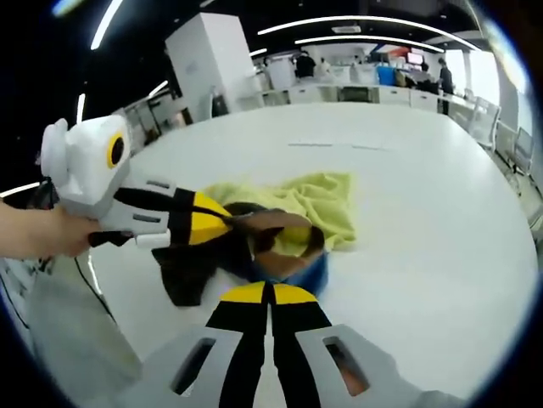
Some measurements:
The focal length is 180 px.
- Between the yellow-green garment seen at x=317, y=200 and the dark garment seen at x=276, y=235, which is at greater depth?
[A] the yellow-green garment
[B] the dark garment
- A
- What's the length of the vector from the dark garment seen at x=276, y=235 to the yellow-green garment seen at x=317, y=200?
[A] 153 millimetres
[B] 109 millimetres
- B
- From this vantage point, how far off is the spot at x=193, y=105?
[A] 1724 millimetres
[B] 2833 millimetres
- B
- Not the pixel distance, the real one: how far is the spot at x=227, y=121 from the spot at x=207, y=210?
[A] 1000 millimetres
[B] 1888 millimetres
- A
- Not the pixel distance, the real one: how far is the spot at x=273, y=82 from the spot at x=191, y=110?
[A] 2782 millimetres
[B] 1773 millimetres
[C] 6846 millimetres
[D] 4364 millimetres
- B
- Could you estimate how far the spot at x=277, y=173 is from the camera?
[A] 555 millimetres
[B] 377 millimetres
- B
- What is the distance between the camera and the spot at x=191, y=110?
[A] 19784 millimetres
[B] 10455 millimetres
[C] 5525 millimetres
[D] 2919 millimetres
- D
- Say which is more distant from the camera: the spot at x=273, y=82 or the spot at x=207, y=210.
[A] the spot at x=207, y=210
[B] the spot at x=273, y=82
- B
